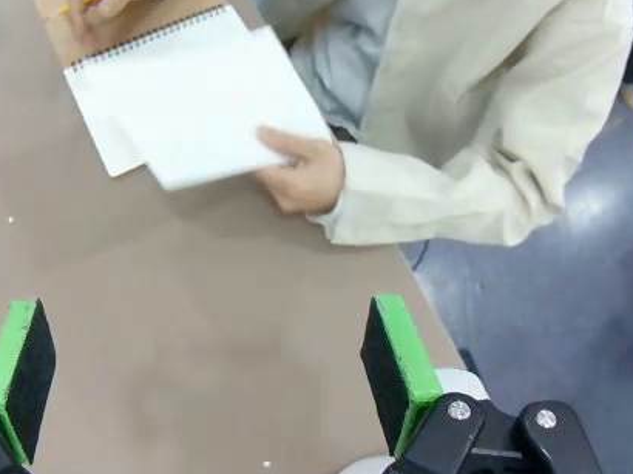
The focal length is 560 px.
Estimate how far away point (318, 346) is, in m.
0.50
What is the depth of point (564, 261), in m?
1.53
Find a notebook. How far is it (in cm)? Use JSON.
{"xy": [182, 87], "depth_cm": 54.5}
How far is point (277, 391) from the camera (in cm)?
48.4
